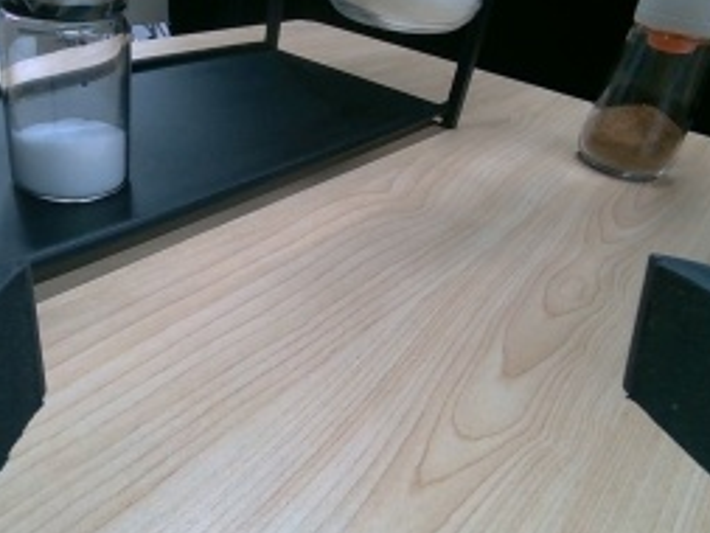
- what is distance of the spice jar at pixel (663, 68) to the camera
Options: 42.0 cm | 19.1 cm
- 42.0 cm
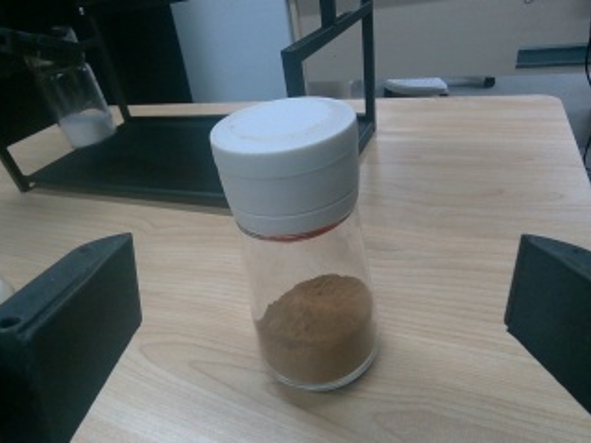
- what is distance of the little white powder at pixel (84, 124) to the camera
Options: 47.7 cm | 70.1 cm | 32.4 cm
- 47.7 cm
